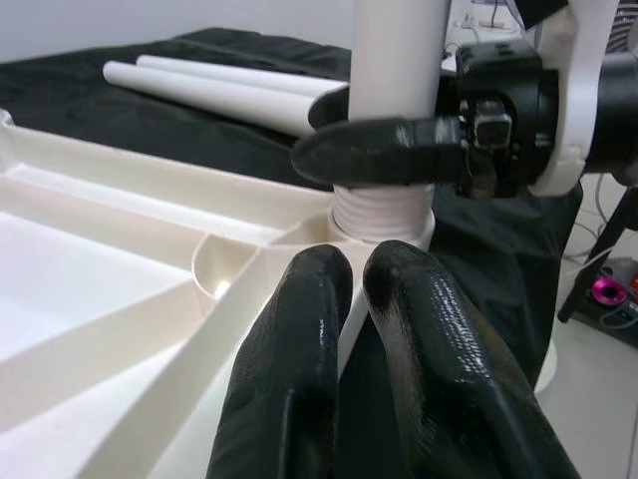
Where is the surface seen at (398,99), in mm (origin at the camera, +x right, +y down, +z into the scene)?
(32, -57, 166)

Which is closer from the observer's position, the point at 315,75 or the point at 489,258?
the point at 489,258

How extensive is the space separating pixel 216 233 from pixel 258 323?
0.589 feet

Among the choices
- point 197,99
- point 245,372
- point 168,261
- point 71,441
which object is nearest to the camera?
point 245,372

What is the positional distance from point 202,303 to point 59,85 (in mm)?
371

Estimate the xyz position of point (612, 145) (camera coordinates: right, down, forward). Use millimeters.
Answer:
(116, -36, 156)

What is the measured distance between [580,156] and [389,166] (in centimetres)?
7.3

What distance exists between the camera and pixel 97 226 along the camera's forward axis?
0.808 feet

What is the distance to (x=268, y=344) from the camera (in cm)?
6.3

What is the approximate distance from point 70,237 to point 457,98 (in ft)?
0.79

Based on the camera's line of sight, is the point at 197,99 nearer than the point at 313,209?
No

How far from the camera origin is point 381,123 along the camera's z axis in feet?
0.54

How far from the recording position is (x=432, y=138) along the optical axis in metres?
0.16

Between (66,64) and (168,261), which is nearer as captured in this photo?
(168,261)

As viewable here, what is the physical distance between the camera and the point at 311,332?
0.06 meters

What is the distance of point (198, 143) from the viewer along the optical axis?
337 millimetres

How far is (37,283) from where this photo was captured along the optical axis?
21.5cm

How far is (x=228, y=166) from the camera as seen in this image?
1.007 ft

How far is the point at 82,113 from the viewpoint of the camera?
373 millimetres

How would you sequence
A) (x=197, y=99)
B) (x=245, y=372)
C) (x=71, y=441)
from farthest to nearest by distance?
(x=197, y=99) → (x=71, y=441) → (x=245, y=372)

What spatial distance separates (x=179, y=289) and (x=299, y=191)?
0.294 feet

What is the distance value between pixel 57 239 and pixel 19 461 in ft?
0.49

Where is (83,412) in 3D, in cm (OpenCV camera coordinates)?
(-9.4, 6.9, 15.4)
